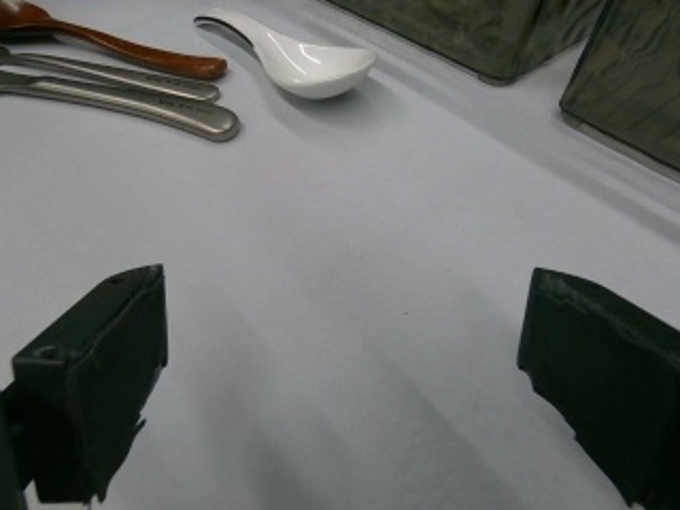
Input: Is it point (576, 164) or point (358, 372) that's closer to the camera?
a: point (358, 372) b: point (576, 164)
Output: a
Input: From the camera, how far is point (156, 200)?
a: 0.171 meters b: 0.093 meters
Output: a
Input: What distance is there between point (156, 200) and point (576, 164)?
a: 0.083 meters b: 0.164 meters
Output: b
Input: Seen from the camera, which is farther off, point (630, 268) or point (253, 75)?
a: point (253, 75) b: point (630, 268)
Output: a
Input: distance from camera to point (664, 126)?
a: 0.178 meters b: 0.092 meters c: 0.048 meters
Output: a
